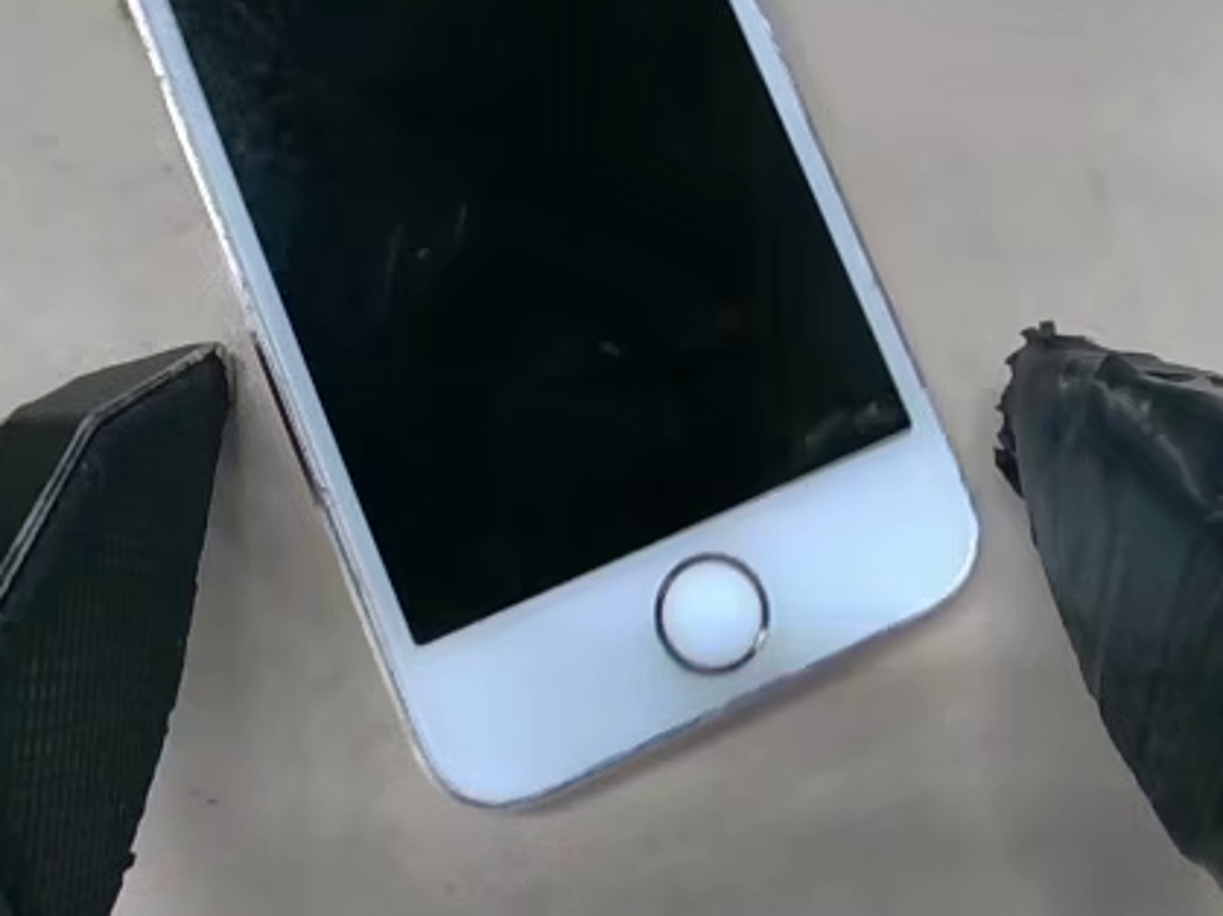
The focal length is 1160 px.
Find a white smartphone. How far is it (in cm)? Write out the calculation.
Position in the image: (620, 439)
Opposite edges: (218, 225), (758, 4)
Size in the image = sqrt((758 - 218)^2 + (225 - 4)^2) = 583 px
Physical size ≈ 5.4 cm
Depth = focal length * physical size / size in the image = 1160 * 5.4 / 583 = 10.7 cm
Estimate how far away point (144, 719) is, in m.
0.078
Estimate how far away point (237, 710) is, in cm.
9.5
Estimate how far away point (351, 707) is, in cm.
9.7
